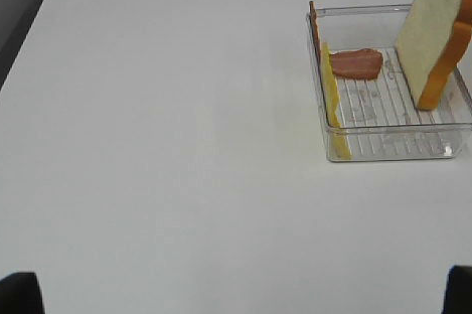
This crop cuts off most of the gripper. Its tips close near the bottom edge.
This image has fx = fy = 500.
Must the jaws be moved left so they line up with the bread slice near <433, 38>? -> No.
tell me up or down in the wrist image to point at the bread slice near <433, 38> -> It has to go up to point at the bread slice near <433, 38>.
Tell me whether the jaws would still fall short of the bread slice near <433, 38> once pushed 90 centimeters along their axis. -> No.
